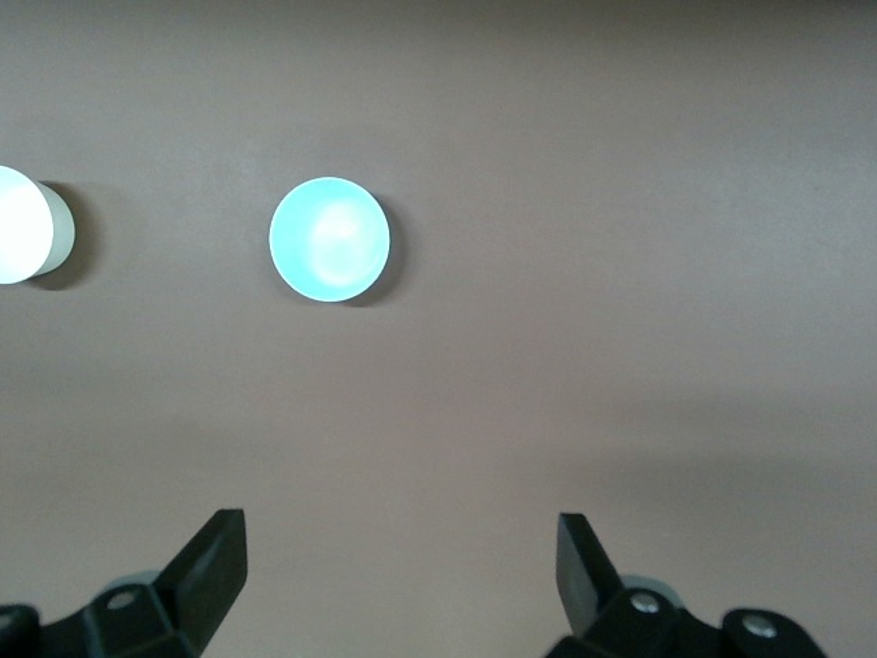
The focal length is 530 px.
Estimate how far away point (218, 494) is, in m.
0.602
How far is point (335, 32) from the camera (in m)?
0.538
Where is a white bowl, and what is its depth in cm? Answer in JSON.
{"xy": [21, 226], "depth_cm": 54.4}
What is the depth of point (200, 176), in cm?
56.5
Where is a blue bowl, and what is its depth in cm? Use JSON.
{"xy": [329, 237], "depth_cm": 55.6}
